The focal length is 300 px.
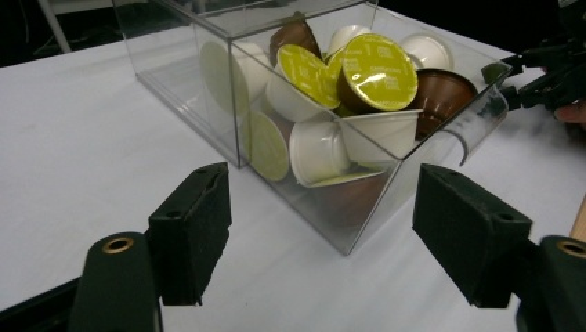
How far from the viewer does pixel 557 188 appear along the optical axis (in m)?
0.326

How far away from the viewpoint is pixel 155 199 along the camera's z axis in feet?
0.820

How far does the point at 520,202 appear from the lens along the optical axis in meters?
0.309

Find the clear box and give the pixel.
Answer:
[386,201]

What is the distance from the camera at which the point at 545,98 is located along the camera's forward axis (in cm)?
35.4

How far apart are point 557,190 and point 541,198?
3.0 centimetres

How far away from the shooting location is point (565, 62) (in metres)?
0.339

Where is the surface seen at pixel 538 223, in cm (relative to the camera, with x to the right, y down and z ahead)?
(24.0, 5.6, 29.1)

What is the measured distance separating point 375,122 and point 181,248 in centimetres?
18.2

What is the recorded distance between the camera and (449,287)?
23.9cm

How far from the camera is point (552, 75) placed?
34.7 cm

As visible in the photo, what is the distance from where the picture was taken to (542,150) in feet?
1.205

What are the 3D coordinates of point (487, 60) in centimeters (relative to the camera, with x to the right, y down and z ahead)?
(19.4, -10.6, 29.8)

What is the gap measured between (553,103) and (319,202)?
324mm
